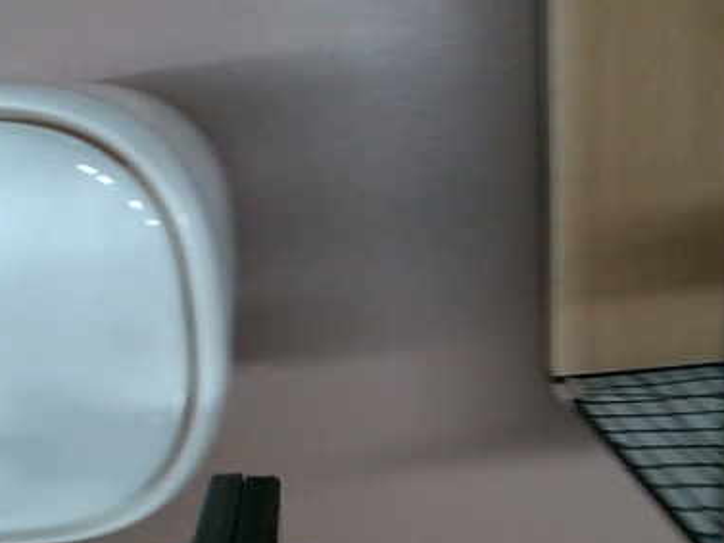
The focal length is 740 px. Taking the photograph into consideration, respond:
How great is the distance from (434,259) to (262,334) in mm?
86

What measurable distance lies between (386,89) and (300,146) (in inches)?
1.76

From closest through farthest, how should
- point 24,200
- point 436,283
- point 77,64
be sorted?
1. point 24,200
2. point 77,64
3. point 436,283

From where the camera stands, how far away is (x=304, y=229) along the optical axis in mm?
331

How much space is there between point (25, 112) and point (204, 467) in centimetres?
22.3

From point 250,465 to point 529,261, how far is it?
0.164 m

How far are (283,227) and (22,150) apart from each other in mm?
159

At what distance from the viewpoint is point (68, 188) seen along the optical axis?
0.600ft

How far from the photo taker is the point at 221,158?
0.319 metres

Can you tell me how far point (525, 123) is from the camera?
328 mm

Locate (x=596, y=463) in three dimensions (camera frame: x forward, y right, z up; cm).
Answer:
(37.8, 11.5, -9.4)

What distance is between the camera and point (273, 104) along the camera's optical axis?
12.40 inches

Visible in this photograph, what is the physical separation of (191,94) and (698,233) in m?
0.228

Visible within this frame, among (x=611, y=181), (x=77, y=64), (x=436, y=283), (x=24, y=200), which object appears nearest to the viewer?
(x=24, y=200)

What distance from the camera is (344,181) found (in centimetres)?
32.7

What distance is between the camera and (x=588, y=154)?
318mm

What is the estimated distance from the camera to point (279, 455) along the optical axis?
0.360 m

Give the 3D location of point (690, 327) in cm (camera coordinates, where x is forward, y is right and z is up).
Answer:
(34.6, 14.7, -2.5)

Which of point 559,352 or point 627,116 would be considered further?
point 559,352

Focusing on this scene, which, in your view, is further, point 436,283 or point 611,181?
point 436,283

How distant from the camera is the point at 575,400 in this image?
331mm

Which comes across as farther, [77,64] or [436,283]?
[436,283]

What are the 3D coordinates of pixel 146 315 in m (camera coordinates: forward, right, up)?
(0.194, -0.058, -0.012)
